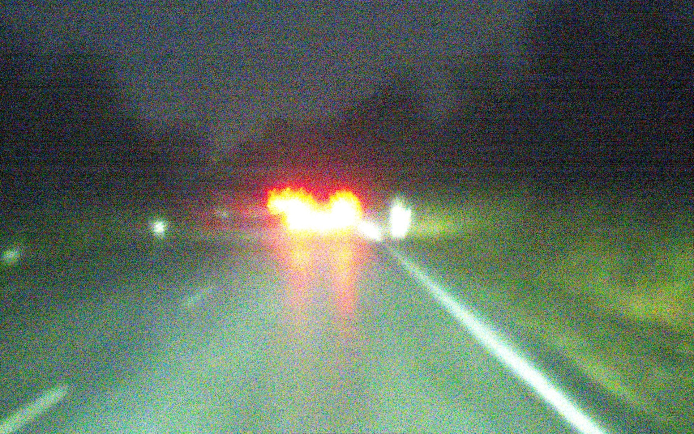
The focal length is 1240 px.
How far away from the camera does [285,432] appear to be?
7988 mm

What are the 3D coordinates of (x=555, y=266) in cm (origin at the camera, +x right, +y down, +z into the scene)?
(452, 114, 2658)

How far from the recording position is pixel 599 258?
1013 inches

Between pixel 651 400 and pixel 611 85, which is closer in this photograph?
pixel 651 400

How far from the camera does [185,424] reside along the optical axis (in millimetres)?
8156

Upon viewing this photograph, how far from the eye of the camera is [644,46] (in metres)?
32.4

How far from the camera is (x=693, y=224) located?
23127 mm

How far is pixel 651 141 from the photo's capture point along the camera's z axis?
2974 cm

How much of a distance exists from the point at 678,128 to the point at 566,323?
1606 cm

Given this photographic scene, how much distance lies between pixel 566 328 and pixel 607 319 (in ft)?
5.66

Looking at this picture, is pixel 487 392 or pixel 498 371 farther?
pixel 498 371

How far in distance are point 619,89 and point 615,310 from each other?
66.1ft

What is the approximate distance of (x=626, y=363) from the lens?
11129 millimetres

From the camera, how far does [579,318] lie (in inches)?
606

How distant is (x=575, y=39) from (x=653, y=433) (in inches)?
1079

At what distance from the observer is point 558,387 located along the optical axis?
31.9ft

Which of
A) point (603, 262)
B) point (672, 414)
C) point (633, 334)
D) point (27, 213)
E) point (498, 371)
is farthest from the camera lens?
point (27, 213)

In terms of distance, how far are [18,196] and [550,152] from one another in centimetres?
1810

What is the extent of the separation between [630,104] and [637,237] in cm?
770

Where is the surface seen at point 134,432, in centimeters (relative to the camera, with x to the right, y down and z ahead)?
(-134, 139, 792)

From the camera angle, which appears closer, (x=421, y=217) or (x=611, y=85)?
(x=611, y=85)

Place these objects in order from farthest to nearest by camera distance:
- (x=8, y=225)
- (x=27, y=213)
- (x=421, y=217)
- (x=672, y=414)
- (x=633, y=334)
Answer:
(x=421, y=217) → (x=27, y=213) → (x=8, y=225) → (x=633, y=334) → (x=672, y=414)

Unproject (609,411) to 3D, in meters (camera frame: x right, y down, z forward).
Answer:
(1.78, 1.33, 8.32)
